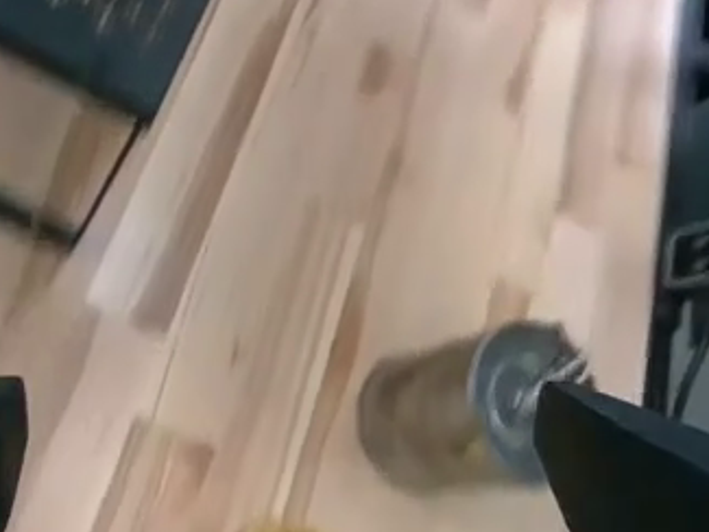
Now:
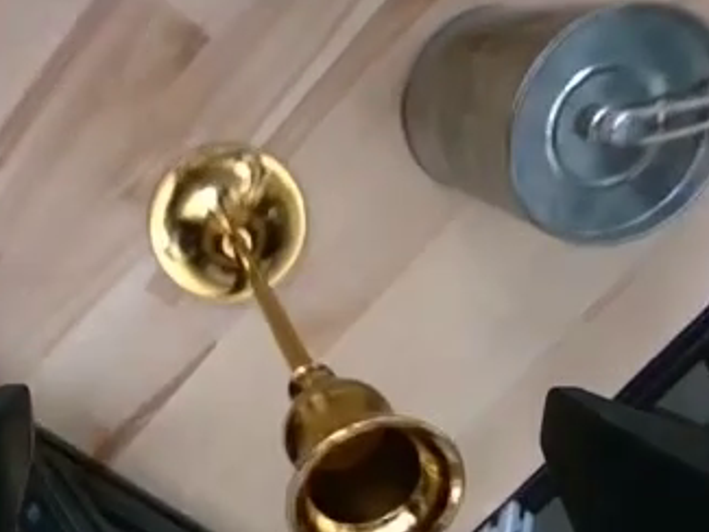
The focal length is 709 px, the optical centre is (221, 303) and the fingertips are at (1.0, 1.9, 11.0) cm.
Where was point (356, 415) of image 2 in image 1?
out of view
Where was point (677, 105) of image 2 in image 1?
[551, 377]
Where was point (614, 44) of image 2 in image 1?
[502, 353]
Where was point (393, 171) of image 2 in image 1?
[381, 497]
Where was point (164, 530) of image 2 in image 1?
out of view
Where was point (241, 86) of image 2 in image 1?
[250, 475]
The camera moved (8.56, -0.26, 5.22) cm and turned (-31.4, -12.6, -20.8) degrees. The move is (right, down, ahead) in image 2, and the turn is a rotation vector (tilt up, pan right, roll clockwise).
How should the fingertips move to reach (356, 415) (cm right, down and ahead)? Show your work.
Match in image 1: out of view, so can't triangulate
Depth ≈ 13.4 cm
Right of the camera = (x − centre x) × depth ÷ focal length = (356 − 221) × 13.4 ÷ 709 = 2.6 cm
Down from the camera = (y − centre y) × depth ÷ focal length = (415 − 303) × 13.4 ÷ 709 = 2.1 cm
From the fingertips = (right, down, depth) − fingertips = (2.6, 2.1, 13.4) − (1.0, 1.9, 11.0) = (1.6, 0.2, 2.4) cm
Would closing now pinch that exact spot? no
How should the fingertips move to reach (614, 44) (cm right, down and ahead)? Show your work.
Match in image 1: (502, 353)
Lens distortion: small
Without the rotation = (502, 353) rotated by (31.4, 12.6, 20.8) degrees = (769, 84)
Disparity in x = 769 − 614 = 155 px
Pixels from centre = 769 − 221 = 548 px
Depth = (focal length × move right − pixels from centre × move ahead) ÷ disparity = (709 × 8.56 − 548 × 5.22) ÷ 155 = (6069.04 − 2860.56) ÷ 155 = 3208.48 ÷ 155 = 20.7 cm
Right of the camera = (x − centre x) × depth ÷ focal length = (614 − 221) × 20.7 ÷ 709 = 11.5 cm
Down from the camera = (y − centre y) × depth ÷ focal length = (44 − 303) × 20.7 ÷ 709 = -7.6 cm
From the fingertips = (right, down, depth) − fingertips = (11.5, -7.6, 20.7) − (1.0, 1.9, 11.0) = (10.5, -9.5, 9.7) cm
Would closing now pinch that exact spot? no
